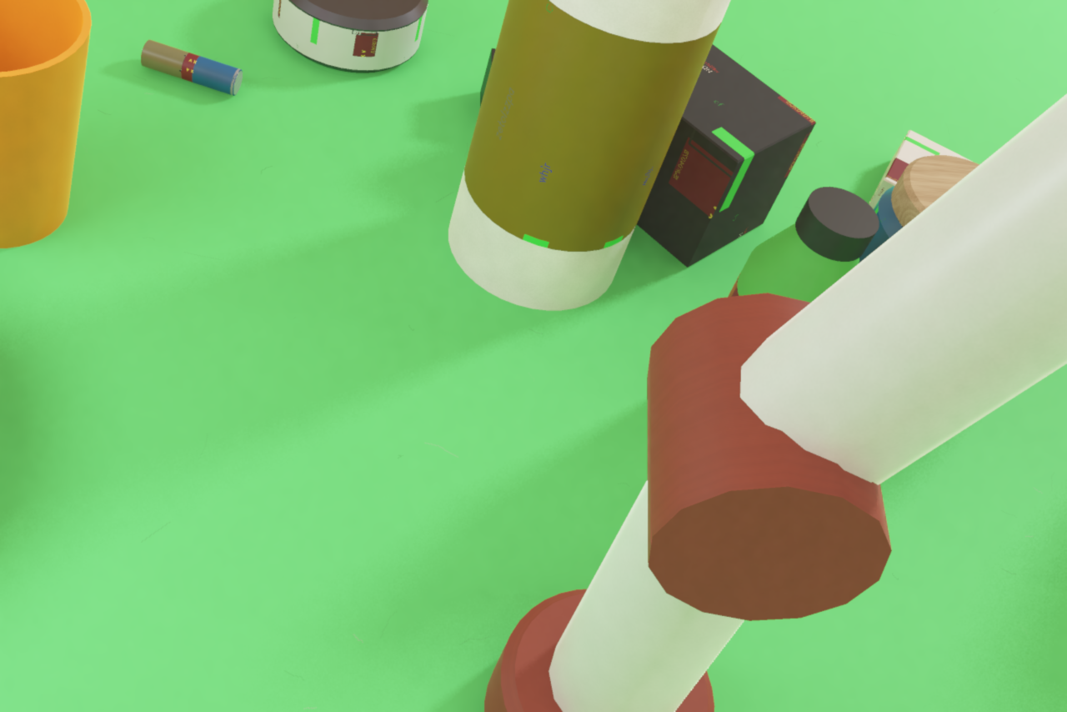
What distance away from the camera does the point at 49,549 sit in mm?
427

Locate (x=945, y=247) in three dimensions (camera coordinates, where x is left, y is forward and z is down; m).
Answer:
(-0.087, 0.249, -0.023)

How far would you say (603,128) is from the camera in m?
0.491

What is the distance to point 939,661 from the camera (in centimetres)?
49.2

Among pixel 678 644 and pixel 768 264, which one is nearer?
pixel 678 644

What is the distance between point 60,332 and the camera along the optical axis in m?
0.492

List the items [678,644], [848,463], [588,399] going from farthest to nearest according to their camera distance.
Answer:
[588,399] → [678,644] → [848,463]

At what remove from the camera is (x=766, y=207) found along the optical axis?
2.113ft

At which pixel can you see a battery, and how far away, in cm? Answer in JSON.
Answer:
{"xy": [191, 67], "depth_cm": 60.9}

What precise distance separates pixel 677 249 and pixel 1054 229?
38.9cm

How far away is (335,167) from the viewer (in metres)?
0.603

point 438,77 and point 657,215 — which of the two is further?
point 438,77

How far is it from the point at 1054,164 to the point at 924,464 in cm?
35.8

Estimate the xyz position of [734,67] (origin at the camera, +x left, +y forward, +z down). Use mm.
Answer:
(-107, 623, -153)

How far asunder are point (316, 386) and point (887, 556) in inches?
11.24

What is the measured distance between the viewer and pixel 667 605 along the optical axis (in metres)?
0.332

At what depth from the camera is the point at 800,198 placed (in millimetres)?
686

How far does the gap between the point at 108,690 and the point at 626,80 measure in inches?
11.73
